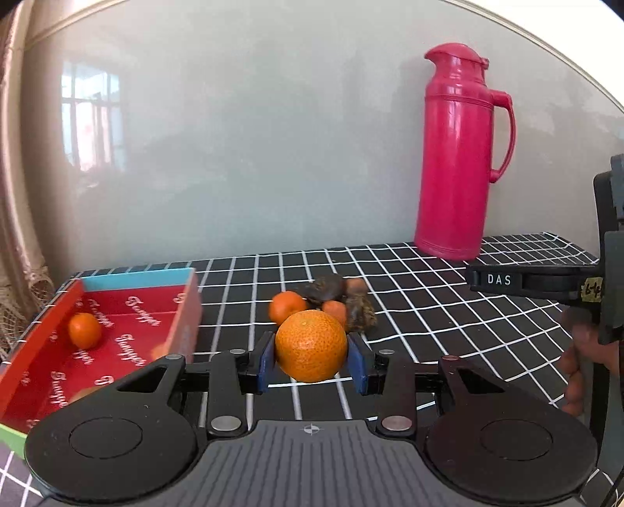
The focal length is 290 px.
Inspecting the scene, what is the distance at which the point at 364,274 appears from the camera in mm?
421

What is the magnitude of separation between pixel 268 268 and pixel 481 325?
311 mm

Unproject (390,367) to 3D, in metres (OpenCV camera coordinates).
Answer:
(0.026, 0.033, 0.090)

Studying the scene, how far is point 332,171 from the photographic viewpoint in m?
0.48

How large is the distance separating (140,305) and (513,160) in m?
0.77

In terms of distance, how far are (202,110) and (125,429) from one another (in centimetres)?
48.6

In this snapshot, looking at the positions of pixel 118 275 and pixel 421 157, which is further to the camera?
pixel 421 157

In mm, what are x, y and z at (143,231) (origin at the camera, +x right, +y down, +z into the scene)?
(-310, -69, 469)

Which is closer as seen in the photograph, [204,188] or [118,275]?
[118,275]

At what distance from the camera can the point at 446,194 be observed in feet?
1.43

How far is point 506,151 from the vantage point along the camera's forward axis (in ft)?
1.68

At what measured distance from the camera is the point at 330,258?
473mm

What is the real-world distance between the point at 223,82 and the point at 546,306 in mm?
611

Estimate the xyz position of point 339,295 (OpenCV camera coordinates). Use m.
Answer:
(0.030, 0.030, 0.333)

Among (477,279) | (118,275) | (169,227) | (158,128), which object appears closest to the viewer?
(477,279)

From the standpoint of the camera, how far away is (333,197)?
1.656 feet

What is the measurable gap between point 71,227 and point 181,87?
13.65 inches

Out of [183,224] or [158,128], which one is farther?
[183,224]

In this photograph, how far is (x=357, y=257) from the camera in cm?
47.1

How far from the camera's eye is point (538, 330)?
10.98 inches

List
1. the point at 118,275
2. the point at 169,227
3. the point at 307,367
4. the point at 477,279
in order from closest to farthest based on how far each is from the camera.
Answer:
the point at 307,367
the point at 477,279
the point at 118,275
the point at 169,227

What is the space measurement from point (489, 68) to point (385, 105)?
0.29 metres

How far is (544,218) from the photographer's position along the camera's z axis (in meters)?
0.60
